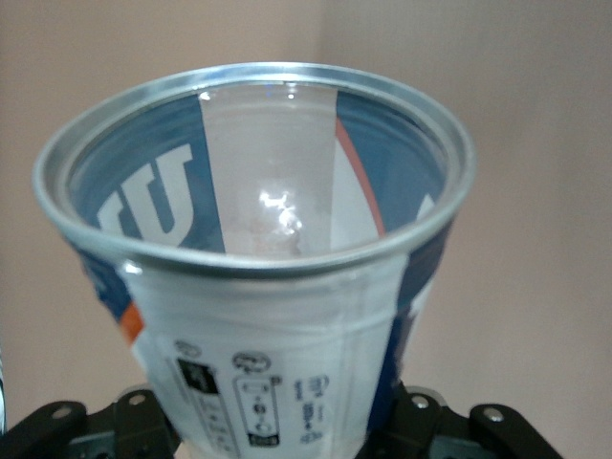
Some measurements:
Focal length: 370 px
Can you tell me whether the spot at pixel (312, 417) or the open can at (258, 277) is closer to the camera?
The open can at (258, 277)

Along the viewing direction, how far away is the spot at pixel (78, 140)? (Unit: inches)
4.3 in

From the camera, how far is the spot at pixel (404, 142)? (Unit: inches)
4.9 in

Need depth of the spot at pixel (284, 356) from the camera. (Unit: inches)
2.8 in

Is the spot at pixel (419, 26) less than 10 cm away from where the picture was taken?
No

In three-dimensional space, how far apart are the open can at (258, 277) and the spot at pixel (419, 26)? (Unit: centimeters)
19.1 cm

